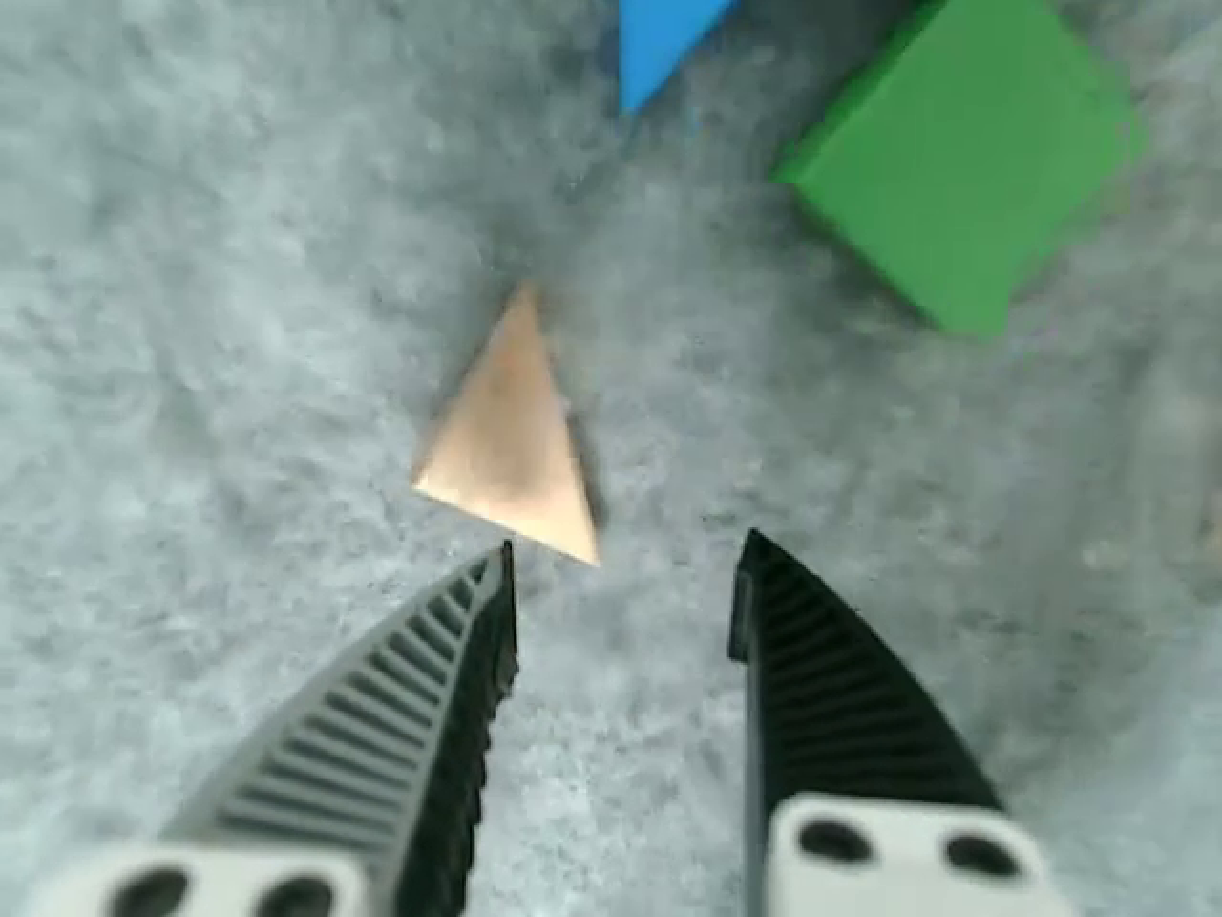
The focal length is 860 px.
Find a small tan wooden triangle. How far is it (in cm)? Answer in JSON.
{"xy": [499, 459], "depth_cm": 13.4}
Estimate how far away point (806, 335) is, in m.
0.13
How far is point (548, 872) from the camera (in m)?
0.19
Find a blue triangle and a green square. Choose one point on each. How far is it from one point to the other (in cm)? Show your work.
Blue triangle: pixel (646, 67), depth: about 10.1 cm
Green square: pixel (951, 163), depth: about 10.8 cm
Difference across the image: about 3.9 cm
Depth difference = 10.8 - 10.1 = 0.7 cm
Straight-line distance = sqrt(difference across the image^2 + depth difference^2) = sqrt(3.9^2 + 0.7^2) = 4.0 cm
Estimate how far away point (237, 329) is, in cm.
12.1
